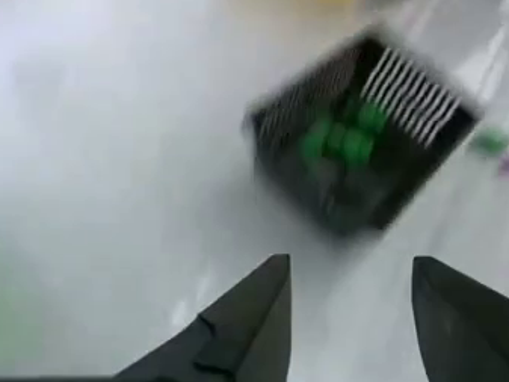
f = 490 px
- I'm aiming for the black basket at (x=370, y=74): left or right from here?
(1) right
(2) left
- 1
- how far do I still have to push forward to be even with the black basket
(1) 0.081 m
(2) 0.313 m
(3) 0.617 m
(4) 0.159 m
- 2
